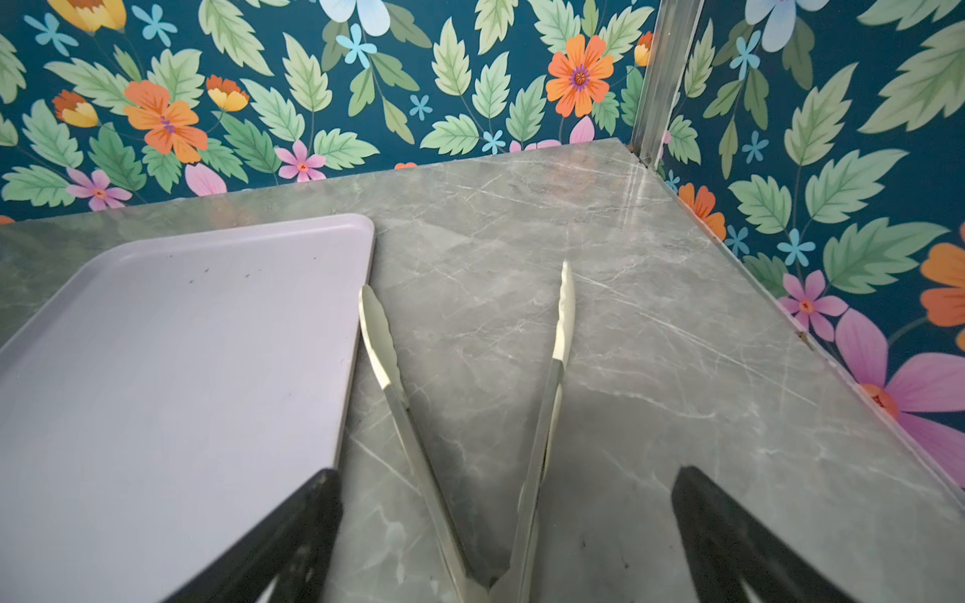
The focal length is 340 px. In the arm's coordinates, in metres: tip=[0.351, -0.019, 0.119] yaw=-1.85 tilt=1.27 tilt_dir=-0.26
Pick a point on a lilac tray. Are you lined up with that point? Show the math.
Lilac tray: at (172, 339)
Where the gripper would land if lowered vertically: (515, 563)
Error right in the picture ≈ -0.266 m
Error up in the picture ≈ 0.137 m
Picture right, in the arm's axes = (cos(yaw), sin(yaw)) = (cos(-1.85), sin(-1.85)) = (-0.276, -0.961)
Picture up, in the arm's axes = (-sin(yaw), cos(yaw)) = (0.961, -0.276)
Move = error right * picture right + error up * picture up = -0.266 * (-0.276, -0.961) + 0.137 * (0.961, -0.276) = (0.205, 0.218) m
Target = tip + move = (0.351, -0.019) + (0.205, 0.218) = (0.556, 0.199) m
Distance to move = sqrt(0.205^2 + 0.218^2) = 0.299 m
Lined up (within 0.02 m)? 0.299 >= 0.02, so no
